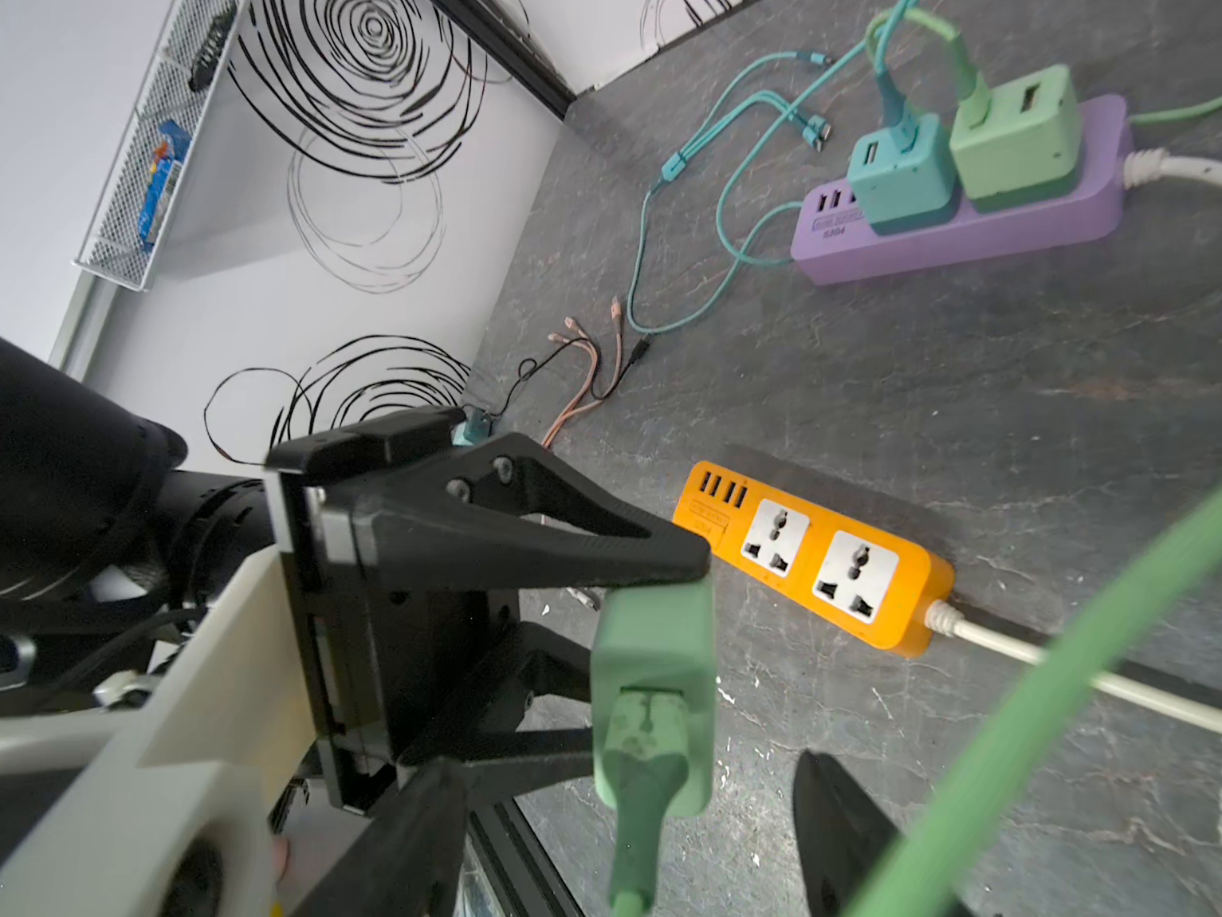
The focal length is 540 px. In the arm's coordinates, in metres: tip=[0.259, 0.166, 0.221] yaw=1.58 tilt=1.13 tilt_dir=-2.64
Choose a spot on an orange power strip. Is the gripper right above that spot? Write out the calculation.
Orange power strip: pixel (814, 555)
Where the gripper would land: (619, 779)
Error right in the image ≈ -0.041 m (as if seen from straight overhead; perspective puts the point's pixel right of the landing spot)
Error up in the image ≈ 0.090 m
Image right, in the arm's axes = (cos(yaw), sin(yaw)) = (cos(1.58), sin(1.58)) = (-0.009, 1.000)
Image up, in the arm's axes = (-sin(yaw), cos(yaw)) = (-1.000, -0.009)
Move = error right × image right + error up × image up = -0.041 × (-0.009, 1.000) + 0.090 × (-1.000, -0.009) = (-0.090, -0.042) m
New position = tip + move = (0.259, 0.166) + (-0.090, -0.042) = (0.169, 0.124) m
Length of the move = √((-0.090)² + (-0.042)²) = 0.099 m
Lined up (within 0.02 m)? 0.099 ≥ 0.02, so no
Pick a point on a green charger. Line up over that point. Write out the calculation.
Green charger: pixel (1016, 141)
Where the gripper would land: (619, 779)
Error right in the image ≈ 0.093 m
Error up in the image ≈ 0.219 m
Image right, in the arm's axes = (cos(yaw), sin(yaw)) = (cos(1.58), sin(1.58)) = (-0.009, 1.000)
Image up, in the arm's axes = (-sin(yaw), cos(yaw)) = (-1.000, -0.009)
Move = error right × image right + error up × image up = 0.093 × (-0.009, 1.000) + 0.219 × (-1.000, -0.009) = (-0.220, 0.091) m
New position = tip + move = (0.259, 0.166) + (-0.220, 0.091) = (0.039, 0.257) m
Length of the move = √((-0.220)² + 0.091²) = 0.238 m
Lined up before moving (within 0.02 m)? 0.238 ≥ 0.02, so no
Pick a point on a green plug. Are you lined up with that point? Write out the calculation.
Green plug: pixel (657, 631)
Where the gripper would land: (619, 779)
Error right in the image ≈ -0.001 m
Error up in the image ≈ 0.026 m
Image right, in the arm's axes = (cos(yaw), sin(yaw)) = (cos(1.58), sin(1.58)) = (-0.009, 1.000)
Image up, in the arm's axes = (-sin(yaw), cos(yaw)) = (-1.000, -0.009)
Move = error right × image right + error up × image up = -0.001 × (-0.009, 1.000) + 0.026 × (-1.000, -0.009) = (-0.026, -0.001) m
New position = tip + move = (0.259, 0.166) + (-0.026, -0.001) = (0.233, 0.165) m
Length of the move = √((-0.026)² + (-0.001)²) = 0.026 m
Lined up (within 0.02 m)? 0.026 ≥ 0.02, so no
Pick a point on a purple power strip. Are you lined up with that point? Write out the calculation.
Purple power strip: pixel (954, 222)
Where the gripper would land: (619, 779)
Error right in the image ≈ 0.062 m
Error up in the image ≈ 0.231 m
Image right, in the arm's axes = (cos(yaw), sin(yaw)) = (cos(1.58), sin(1.58)) = (-0.009, 1.000)
Image up, in the arm's axes = (-sin(yaw), cos(yaw)) = (-1.000, -0.009)
Move = error right × image right + error up × image up = 0.062 × (-0.009, 1.000) + 0.231 × (-1.000, -0.009) = (-0.232, 0.060) m
New position = tip + move = (0.259, 0.166) + (-0.232, 0.060) = (0.027, 0.226) m
Length of the move = √((-0.232)² + 0.060²) = 0.240 m
Lined up (within 0.02 m)? 0.240 ≥ 0.02, so no
